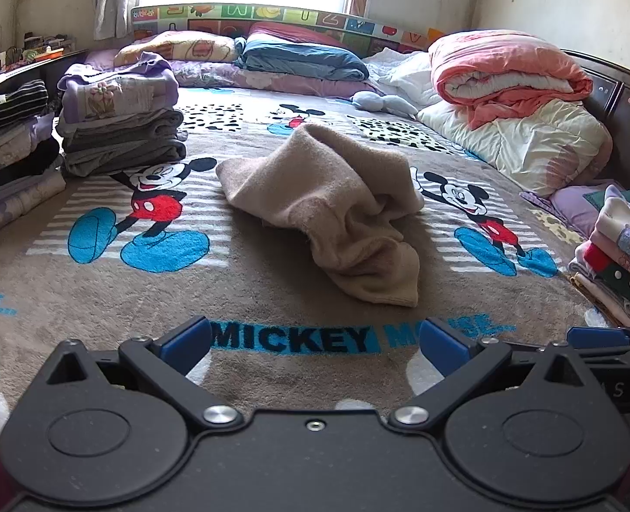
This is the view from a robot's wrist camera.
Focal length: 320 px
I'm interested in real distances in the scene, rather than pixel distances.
<question>how far the spot at 542,471 from the spot at 227,79
Round it.</question>
<answer>138cm</answer>
<question>Say the depth of the spot at 490,239. Round it.</question>
<answer>51cm</answer>
<question>Give me the depth of the spot at 542,471. Round it.</question>
<answer>4cm</answer>
<question>How far would I have to move to get from the spot at 544,147 to the spot at 437,79 in a straight line? Round it.</question>
<answer>41cm</answer>
<question>Could you estimate how far the spot at 151,215 is from the camera? Round it.</question>
<answer>41cm</answer>
